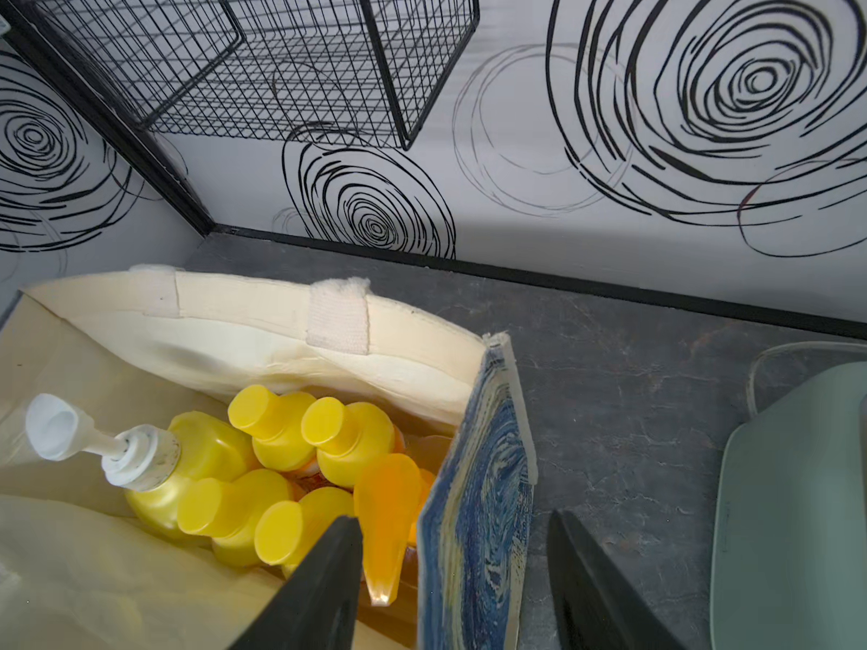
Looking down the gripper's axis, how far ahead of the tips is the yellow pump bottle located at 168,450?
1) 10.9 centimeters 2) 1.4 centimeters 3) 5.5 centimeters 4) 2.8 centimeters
1)
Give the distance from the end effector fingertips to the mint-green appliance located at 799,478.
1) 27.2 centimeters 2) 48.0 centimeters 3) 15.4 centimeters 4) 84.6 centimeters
1)
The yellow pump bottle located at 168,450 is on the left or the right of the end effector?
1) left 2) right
1)
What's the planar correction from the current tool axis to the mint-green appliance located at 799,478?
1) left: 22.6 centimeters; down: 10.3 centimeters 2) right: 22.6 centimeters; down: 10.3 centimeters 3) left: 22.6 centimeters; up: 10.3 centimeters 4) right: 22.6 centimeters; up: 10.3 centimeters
2)
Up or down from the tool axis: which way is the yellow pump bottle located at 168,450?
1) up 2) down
2)
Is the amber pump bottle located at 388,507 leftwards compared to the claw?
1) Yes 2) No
1)
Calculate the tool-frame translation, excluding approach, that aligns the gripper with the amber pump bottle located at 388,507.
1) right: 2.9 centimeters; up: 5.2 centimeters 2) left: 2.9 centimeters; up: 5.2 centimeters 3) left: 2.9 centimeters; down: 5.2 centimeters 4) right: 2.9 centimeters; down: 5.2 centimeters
3)
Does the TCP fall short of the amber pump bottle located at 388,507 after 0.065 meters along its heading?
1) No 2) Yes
1)
